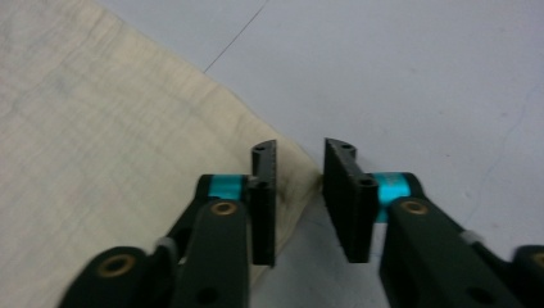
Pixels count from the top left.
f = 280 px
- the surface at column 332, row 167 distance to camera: 9cm
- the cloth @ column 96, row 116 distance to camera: 14cm
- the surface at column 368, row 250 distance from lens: 8cm
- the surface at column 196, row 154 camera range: 12cm
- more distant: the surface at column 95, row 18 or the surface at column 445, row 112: The surface at column 95, row 18
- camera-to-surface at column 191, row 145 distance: 13cm
